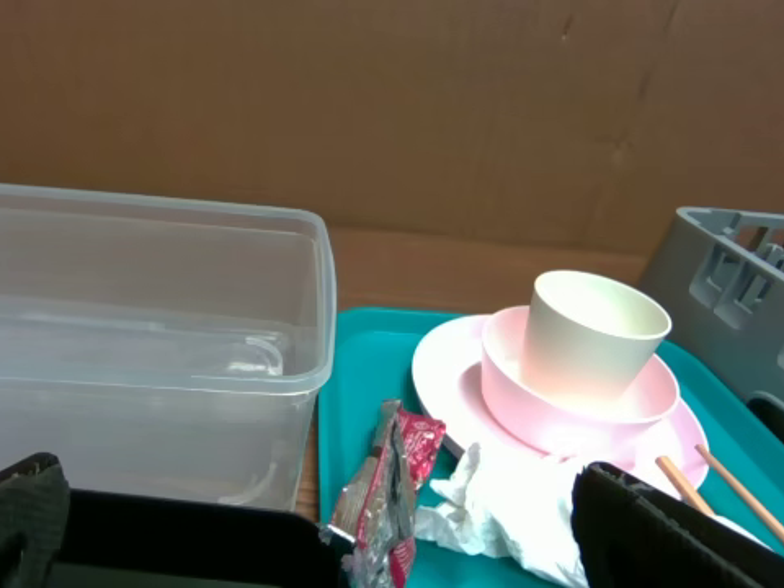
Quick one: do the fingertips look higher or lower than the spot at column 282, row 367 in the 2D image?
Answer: Lower.
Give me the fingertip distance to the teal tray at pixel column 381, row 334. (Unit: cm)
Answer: 33.7 centimetres.
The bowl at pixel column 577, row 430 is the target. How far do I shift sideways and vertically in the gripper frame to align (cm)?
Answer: Right 14.3 centimetres, down 12.6 centimetres.
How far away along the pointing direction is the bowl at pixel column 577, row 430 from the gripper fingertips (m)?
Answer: 0.163 metres.
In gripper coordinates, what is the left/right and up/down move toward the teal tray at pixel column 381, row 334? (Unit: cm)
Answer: Right 4.6 centimetres, down 14.4 centimetres.
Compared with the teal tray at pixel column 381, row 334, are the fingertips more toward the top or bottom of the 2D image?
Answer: Bottom.
